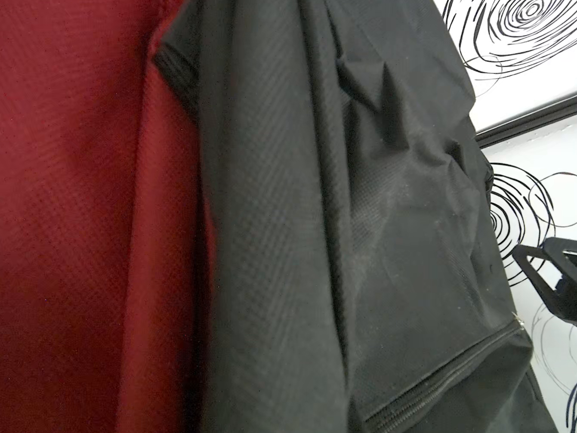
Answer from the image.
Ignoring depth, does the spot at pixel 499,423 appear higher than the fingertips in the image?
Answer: No.
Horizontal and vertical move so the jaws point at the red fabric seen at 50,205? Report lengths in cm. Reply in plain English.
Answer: Needs 5.7 centimetres left and 6.0 centimetres up to point at the red fabric seen at 50,205.
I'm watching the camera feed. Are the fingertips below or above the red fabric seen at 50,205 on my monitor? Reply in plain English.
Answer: The fingertips appear below the red fabric seen at 50,205 in the picture.
